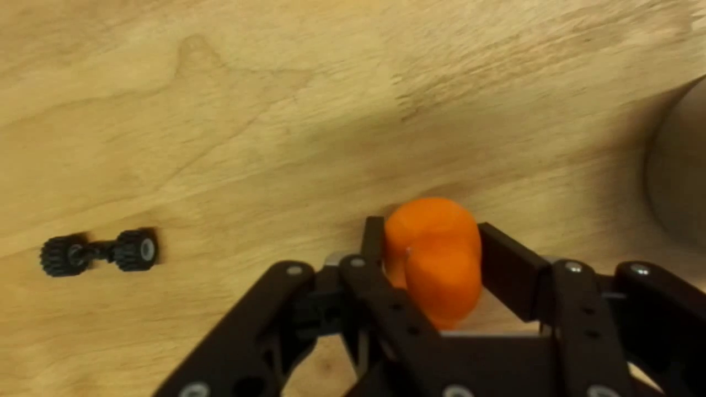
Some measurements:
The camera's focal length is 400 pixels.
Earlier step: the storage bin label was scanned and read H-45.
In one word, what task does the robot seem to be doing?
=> Grasping
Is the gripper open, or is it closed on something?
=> Closed on something
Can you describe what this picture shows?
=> A black robotic gripper is at an orange object above a wooden surface, with a small pair of black toy wheels to the left and part of a grey round object at the right edge.
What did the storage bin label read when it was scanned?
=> H-45
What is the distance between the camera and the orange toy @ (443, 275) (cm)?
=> The orange toy @ (443, 275) sits about 14.2 centimetres away.
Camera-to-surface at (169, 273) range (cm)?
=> Roughly 21.2 centimetres.
